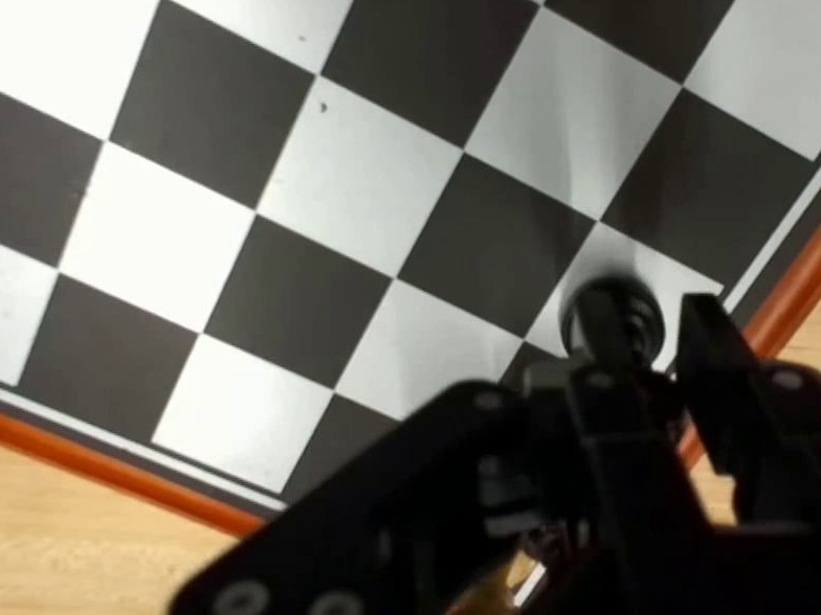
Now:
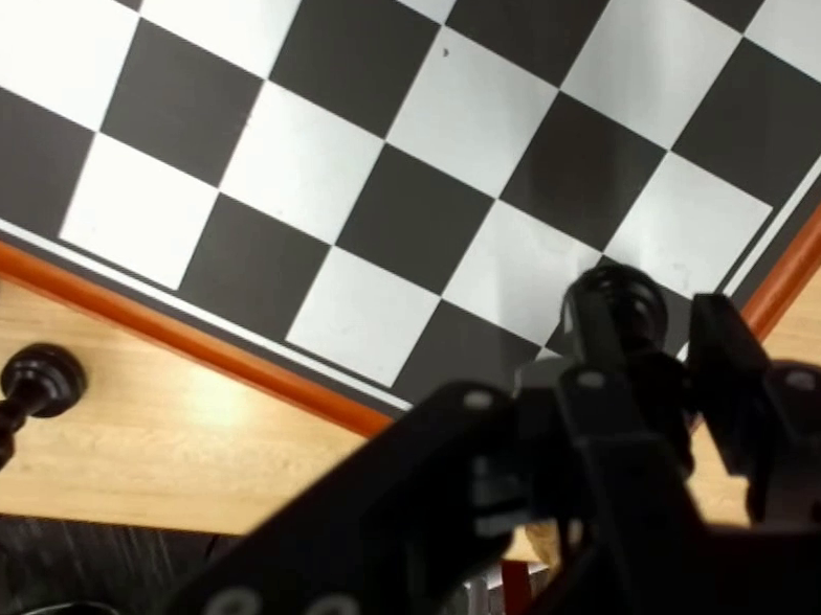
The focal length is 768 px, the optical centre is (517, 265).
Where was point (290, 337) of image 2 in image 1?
[156, 438]
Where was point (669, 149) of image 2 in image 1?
[599, 219]
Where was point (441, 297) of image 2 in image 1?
[334, 391]
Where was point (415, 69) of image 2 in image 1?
[287, 128]
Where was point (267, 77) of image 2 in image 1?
[107, 138]
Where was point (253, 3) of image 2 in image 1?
[83, 50]
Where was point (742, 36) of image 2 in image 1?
[682, 87]
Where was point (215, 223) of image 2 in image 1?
[56, 309]
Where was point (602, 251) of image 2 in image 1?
[523, 337]
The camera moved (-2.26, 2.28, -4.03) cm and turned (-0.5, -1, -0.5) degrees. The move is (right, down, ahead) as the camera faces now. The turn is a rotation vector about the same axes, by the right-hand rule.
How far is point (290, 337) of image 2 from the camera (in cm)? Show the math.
Match in image 1: (156, 438)
Lens distortion: small
With the camera's turn undone = (156, 438) rotated by (0.5, 1, 0.5) degrees = (171, 427)
Disparity in x = 171 − 290 = -119 px
Pixels from centre = 171 − 517 = -346 px
Depth = (focal length × move right − pixels from centre × move ahead) ÷ disparity = (768 × (-2.26) − (-346) × (-4.03)) ÷ (-119) = (-1735.68 − 1394.38) ÷ (-119) = -3130.06 ÷ (-119) = 26.3 cm
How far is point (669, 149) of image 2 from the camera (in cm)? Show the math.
Match in image 1: (599, 219)
Lens distortion: small
With the camera's turn undone = (599, 219) rotated by (0.5, 1, 0.5) degrees = (613, 213)
Disparity in y = 213 − 149 = 64 px
Pixels from centre = 213 − 265 = -52 px
Depth = (focal length × move down − pixels from centre × move ahead) ÷ disparity = (768 × 2.28 − (-52) × (-4.03)) ÷ 64 = (1751.04 − 209.56) ÷ 64 = 1541.48 ÷ 64 = 24.1 cm
